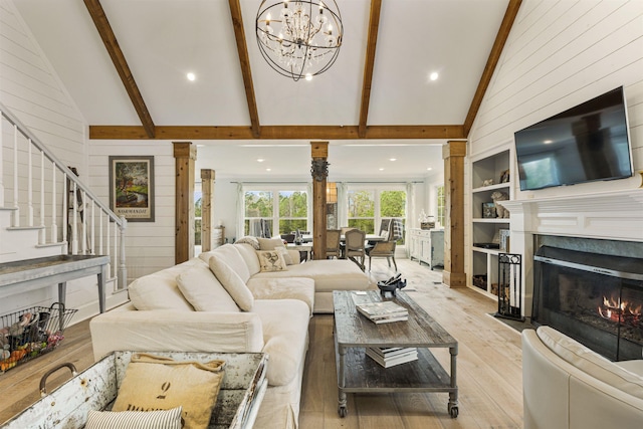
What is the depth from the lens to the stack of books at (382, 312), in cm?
212.3
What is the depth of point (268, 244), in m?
4.461
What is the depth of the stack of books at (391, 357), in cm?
200.6
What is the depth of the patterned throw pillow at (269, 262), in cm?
401.2
